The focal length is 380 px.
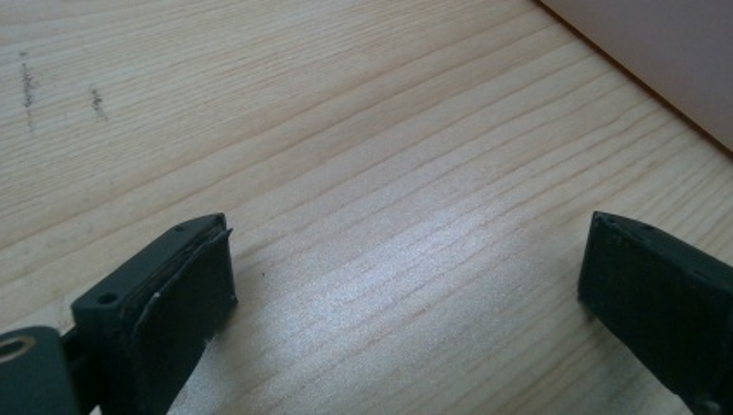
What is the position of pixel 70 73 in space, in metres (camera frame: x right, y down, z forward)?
(-0.108, -0.049, 0.136)

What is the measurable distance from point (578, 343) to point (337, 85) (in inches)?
4.29

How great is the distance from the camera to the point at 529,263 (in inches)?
4.18

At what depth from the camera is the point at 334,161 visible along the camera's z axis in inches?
4.74

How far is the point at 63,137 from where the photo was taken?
12.3cm

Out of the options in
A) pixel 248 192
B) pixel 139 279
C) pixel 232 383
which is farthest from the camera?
pixel 248 192

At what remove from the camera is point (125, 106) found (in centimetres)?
12.9

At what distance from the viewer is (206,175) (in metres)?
0.118

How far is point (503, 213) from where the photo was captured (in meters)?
0.113

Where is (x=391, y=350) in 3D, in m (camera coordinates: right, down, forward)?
(0.006, 0.036, 0.096)

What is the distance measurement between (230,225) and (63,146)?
6.6 centimetres

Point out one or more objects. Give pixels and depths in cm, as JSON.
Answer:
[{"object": "pink box", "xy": [666, 52], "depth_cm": 12.2}]

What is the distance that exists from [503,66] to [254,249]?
0.110 metres

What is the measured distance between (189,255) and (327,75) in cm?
8.9

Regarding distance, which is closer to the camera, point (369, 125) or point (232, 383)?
point (232, 383)

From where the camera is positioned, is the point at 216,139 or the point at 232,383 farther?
the point at 216,139

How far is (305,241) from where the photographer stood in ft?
0.356

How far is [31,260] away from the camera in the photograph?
10.5cm
